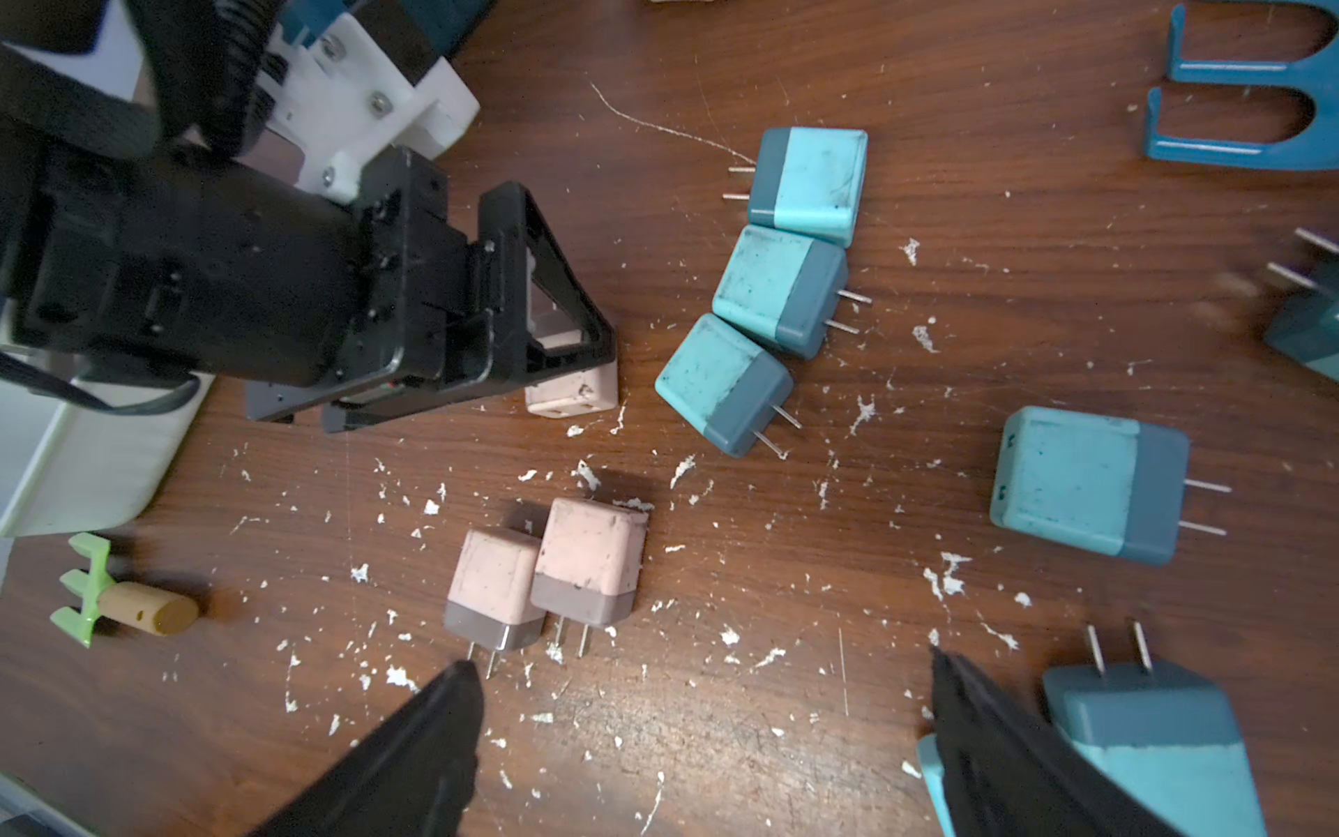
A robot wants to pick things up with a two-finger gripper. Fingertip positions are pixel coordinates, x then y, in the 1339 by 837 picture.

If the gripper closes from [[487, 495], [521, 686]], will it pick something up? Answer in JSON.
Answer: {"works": true}

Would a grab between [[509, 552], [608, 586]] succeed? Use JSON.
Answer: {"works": false, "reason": "too_narrow"}

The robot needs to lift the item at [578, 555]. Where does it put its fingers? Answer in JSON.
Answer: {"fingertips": [[546, 506], [568, 634]]}

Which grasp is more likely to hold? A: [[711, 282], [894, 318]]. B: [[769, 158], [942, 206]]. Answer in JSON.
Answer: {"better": "A", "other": "off_balance"}

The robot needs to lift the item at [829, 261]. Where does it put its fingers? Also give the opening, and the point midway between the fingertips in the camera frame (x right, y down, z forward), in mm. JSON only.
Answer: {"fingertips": [[715, 278], [884, 340]], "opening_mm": 82, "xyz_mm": [49, -48, 212]}

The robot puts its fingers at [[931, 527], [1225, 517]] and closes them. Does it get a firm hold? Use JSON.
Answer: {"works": true}

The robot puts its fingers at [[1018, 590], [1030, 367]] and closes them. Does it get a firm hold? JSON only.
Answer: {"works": true}

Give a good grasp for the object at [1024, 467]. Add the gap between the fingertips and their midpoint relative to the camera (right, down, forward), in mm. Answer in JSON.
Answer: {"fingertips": [[964, 462], [1187, 509]], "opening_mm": 68, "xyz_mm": [139, 21, 171]}

